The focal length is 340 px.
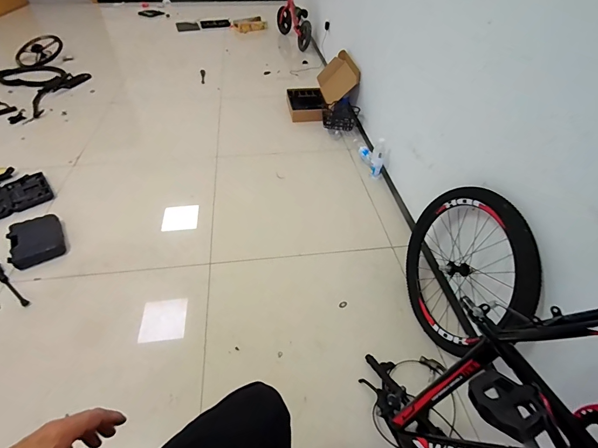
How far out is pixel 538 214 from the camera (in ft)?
2.807

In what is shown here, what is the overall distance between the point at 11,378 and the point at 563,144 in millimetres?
1680

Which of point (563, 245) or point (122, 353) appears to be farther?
point (122, 353)

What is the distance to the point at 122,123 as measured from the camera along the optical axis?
2.165 metres

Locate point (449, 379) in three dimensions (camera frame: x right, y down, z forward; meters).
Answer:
(0.328, 0.339, 0.747)

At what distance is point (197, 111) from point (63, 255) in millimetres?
1372

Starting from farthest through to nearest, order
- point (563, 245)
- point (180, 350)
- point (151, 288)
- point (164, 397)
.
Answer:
point (151, 288), point (180, 350), point (164, 397), point (563, 245)

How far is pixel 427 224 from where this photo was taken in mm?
1252

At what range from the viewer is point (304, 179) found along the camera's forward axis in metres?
1.839

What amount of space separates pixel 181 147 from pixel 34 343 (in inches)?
49.01

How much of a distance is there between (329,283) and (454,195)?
0.570 metres

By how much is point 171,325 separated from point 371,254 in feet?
2.759

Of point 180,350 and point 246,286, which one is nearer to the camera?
point 180,350

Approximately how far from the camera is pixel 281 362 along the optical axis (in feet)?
3.723

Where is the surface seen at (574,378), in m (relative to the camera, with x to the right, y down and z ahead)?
(0.664, 0.371, 0.831)

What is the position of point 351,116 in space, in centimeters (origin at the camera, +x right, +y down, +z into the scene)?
(34.5, -70.6, 217.9)

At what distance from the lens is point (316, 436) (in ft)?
3.149

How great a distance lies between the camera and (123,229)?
1512 millimetres

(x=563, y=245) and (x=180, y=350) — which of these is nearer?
(x=563, y=245)

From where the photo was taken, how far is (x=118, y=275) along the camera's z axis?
1.348 m

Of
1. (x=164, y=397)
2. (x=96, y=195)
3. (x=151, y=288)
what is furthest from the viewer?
(x=96, y=195)

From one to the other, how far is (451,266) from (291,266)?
0.621 meters

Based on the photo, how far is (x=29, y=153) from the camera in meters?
1.880
